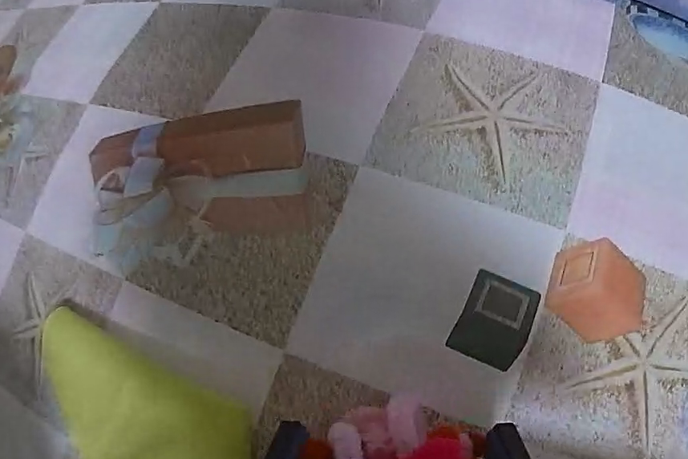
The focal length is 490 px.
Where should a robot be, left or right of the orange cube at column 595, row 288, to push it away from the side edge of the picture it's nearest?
right
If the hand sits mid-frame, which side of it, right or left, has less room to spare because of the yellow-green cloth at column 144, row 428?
left
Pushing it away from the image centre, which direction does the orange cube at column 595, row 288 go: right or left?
right
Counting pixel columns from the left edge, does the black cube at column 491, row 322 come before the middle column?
no
